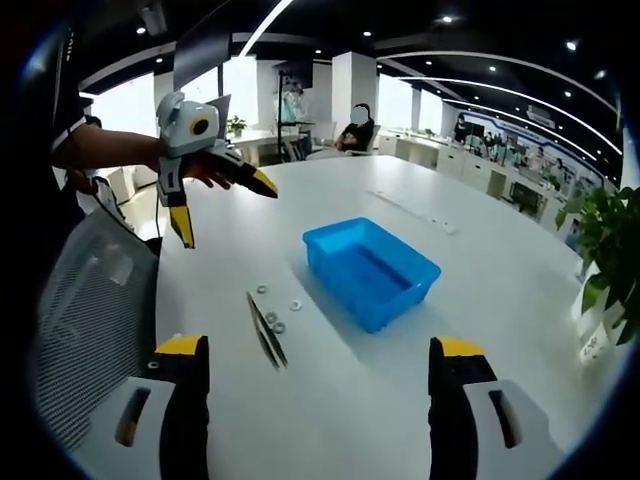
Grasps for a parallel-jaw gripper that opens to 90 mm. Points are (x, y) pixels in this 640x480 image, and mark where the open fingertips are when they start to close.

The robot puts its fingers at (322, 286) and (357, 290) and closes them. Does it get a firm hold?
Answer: No

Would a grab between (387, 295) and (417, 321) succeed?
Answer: Yes

